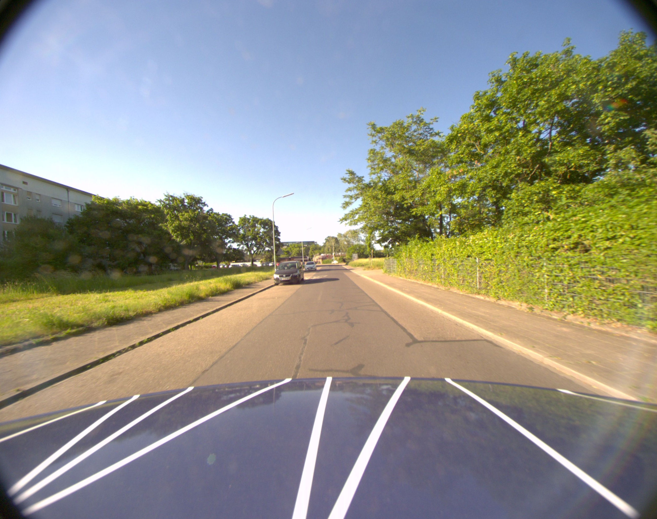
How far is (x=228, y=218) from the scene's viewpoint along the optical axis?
62970mm

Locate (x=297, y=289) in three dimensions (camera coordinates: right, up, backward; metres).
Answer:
(-1.96, -1.62, -13.87)

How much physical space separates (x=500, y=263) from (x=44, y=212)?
196 ft

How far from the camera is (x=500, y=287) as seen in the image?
6.93 m

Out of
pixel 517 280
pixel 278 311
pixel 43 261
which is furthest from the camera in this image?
pixel 43 261

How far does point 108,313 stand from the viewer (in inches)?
272

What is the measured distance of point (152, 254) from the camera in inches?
1538

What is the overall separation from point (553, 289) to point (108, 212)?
4950cm

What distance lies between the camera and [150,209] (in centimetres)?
3821

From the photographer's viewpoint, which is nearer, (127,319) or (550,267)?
(550,267)

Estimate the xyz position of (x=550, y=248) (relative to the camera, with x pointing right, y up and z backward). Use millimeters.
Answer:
(5077, 305, -5303)

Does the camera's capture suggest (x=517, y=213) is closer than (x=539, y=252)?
No

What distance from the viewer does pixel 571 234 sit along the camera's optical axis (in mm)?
4889

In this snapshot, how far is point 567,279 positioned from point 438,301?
3713 mm

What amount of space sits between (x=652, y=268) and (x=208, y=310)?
10.8 m

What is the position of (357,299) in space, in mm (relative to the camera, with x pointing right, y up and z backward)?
(1145, -1530, -9496)

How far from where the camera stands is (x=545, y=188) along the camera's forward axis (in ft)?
26.4

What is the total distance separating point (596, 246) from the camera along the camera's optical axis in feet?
14.4

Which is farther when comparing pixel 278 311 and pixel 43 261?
pixel 43 261

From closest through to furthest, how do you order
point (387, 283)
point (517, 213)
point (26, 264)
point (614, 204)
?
point (614, 204) → point (517, 213) → point (387, 283) → point (26, 264)

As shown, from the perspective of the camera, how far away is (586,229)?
15.0 feet

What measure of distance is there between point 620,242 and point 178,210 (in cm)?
3797

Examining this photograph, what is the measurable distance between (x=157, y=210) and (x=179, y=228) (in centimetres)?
1436
